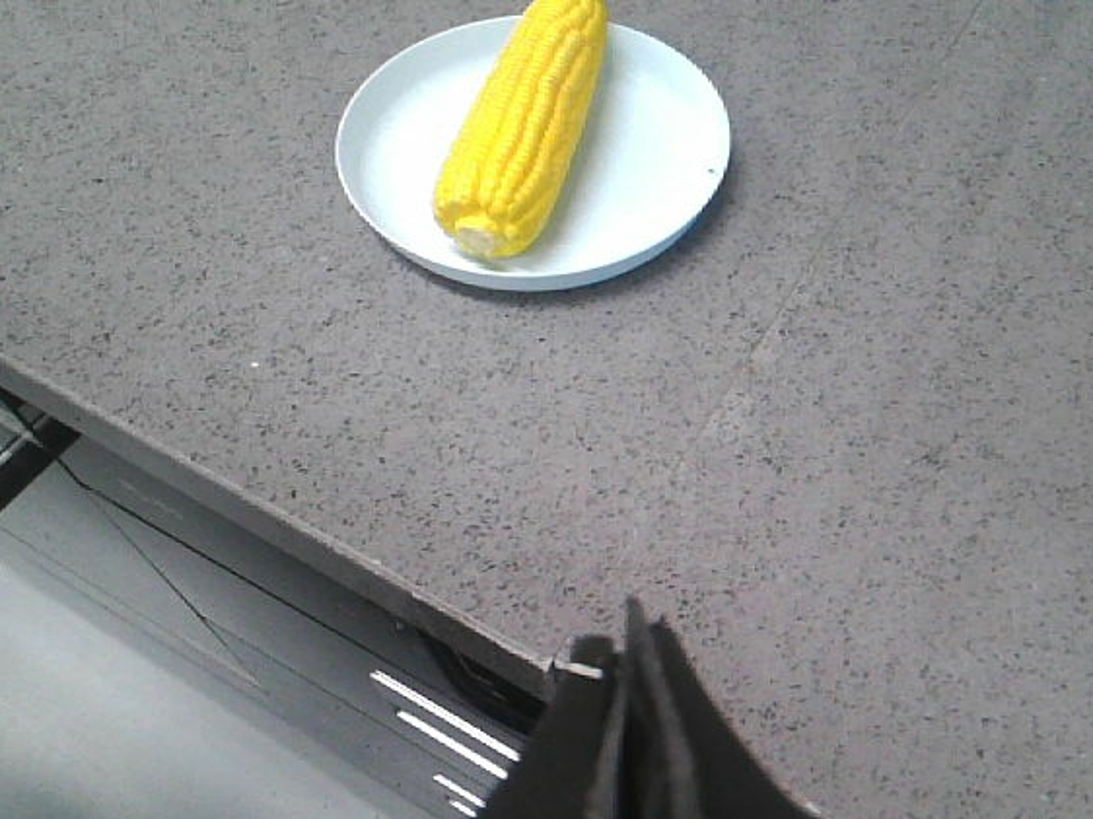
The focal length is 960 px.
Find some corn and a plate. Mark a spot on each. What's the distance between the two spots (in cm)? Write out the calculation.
Corn: pixel (504, 174), depth ≈ 40.7 cm
Plate: pixel (654, 146), depth ≈ 47.4 cm
Gap across the image ≈ 7.4 cm
Depth gap = 47.4 − 40.7 = 6.7 cm
Distance = √(gap across the image² + depth gap²) = √(7.4² + 6.7²) = 10.0 cm
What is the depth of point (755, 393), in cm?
39.3
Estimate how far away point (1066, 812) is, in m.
0.305
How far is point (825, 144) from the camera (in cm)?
47.7
